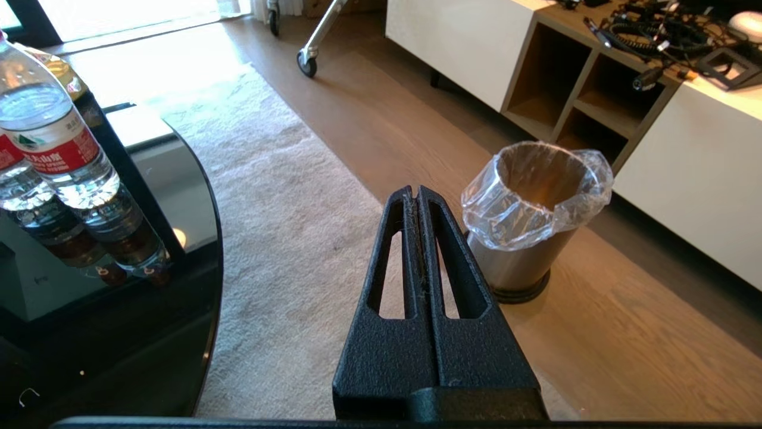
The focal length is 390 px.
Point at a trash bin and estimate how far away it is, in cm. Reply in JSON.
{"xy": [538, 192], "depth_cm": 85.2}
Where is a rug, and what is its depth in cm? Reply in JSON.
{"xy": [300, 212], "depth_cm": 103.7}
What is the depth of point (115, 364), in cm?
35.4
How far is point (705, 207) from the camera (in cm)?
83.3
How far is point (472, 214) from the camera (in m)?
0.72
